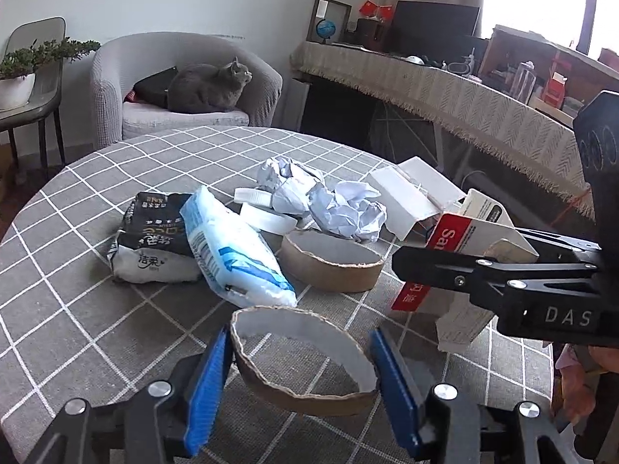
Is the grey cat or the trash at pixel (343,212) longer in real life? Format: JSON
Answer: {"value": "grey cat"}
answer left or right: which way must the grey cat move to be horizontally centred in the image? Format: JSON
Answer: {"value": "right"}
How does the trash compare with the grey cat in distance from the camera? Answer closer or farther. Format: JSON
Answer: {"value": "closer"}
